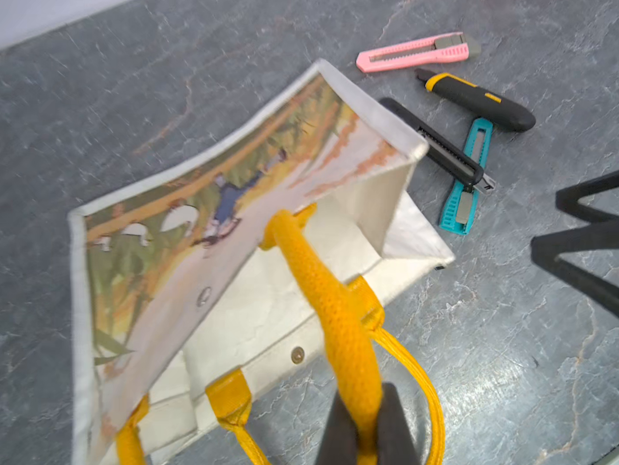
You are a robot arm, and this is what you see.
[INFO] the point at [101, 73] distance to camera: 0.416 m
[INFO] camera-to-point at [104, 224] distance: 0.367 m
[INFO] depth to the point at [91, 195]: 0.383 m
